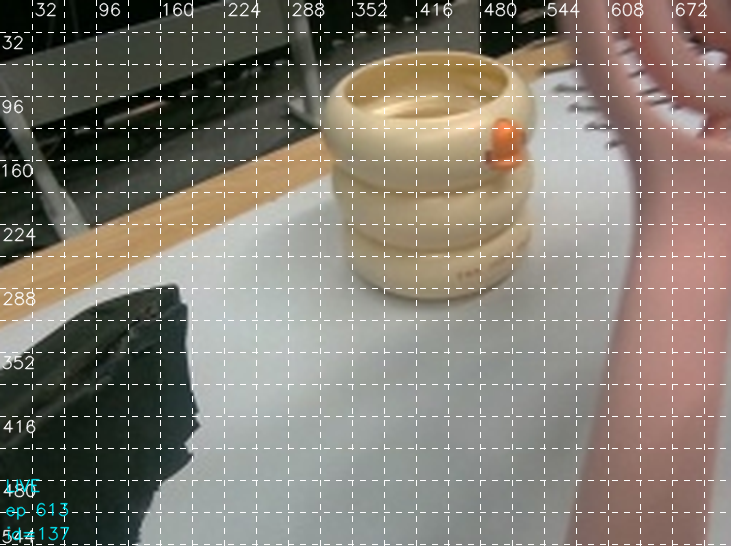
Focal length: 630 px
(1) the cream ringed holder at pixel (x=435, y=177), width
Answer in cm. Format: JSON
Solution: {"estimate_cm": 9.7}
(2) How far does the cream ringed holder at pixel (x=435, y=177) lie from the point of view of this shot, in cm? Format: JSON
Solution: {"estimate_cm": 27.4}
